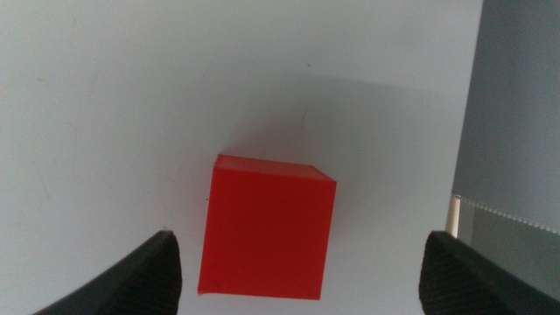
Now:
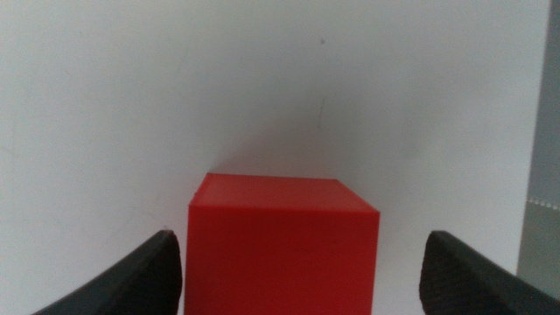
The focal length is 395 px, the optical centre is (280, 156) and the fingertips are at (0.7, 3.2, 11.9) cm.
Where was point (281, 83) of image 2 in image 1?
[277, 92]
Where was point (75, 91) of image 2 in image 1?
[126, 87]
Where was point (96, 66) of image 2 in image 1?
[143, 70]
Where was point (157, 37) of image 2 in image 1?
[189, 52]
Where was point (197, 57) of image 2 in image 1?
[217, 69]
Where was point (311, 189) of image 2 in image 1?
[293, 168]
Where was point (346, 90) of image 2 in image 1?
[323, 101]
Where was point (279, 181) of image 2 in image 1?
[271, 163]
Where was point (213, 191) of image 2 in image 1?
[227, 162]
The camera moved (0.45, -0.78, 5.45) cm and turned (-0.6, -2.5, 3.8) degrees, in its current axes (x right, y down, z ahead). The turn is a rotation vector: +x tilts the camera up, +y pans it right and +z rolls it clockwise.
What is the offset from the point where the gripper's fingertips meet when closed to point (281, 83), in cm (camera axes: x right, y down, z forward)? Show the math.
Same point in image 1: (277, 92)
Lens distortion: small
Without the rotation = (277, 92) rotated by (0.6, 2.5, -3.8) degrees = (290, 87)
Parallax in x = 290 - 281 = 9 px, too small to triangulate
Estimated depth ≈ 14.6 cm
Right of the camera = (x - centre x) · depth / focal length = (281 - 280) · 14.6 / 395 = 0.0 cm
Down from the camera = (y - centre y) · depth / focal length = (83 - 156) · 14.6 / 395 = -2.7 cm
Offset = (right, down, depth) - fingertips = (0.0, -2.7, 14.6) - (0.7, 3.2, 11.9) = (-0.7, -5.9, 2.7) cm
Would the fingertips close on that exact spot? no
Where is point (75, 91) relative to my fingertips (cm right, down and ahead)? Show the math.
Same point in image 1: (126, 87)
Lens distortion: small
Without the rotation = (126, 87) rotated by (0.6, 2.5, -3.8) degrees = (141, 94)
Parallax in x = 141 - 75 = 66 px
Pixels from centre = 141 - 280 = -139 px
Depth = (focal length · move right - pixels from centre · move ahead) / parallax = (395 · 0.45 - (-139) · 5.45) / 66 = (177.75 - (-757.55)) / 66 = 935.3 / 66 = 14.2 cm
Right of the camera = (x - centre x) · depth / focal length = (75 - 280) · 14.2 / 395 = -7.4 cm
Down from the camera = (y - centre y) · depth / focal length = (91 - 156) · 14.2 / 395 = -2.3 cm
Offset = (right, down, depth) - fingertips = (-7.4, -2.3, 14.2) - (0.7, 3.2, 11.9) = (-8.1, -5.5, 2.3) cm
Would the fingertips close on that exact spot? no
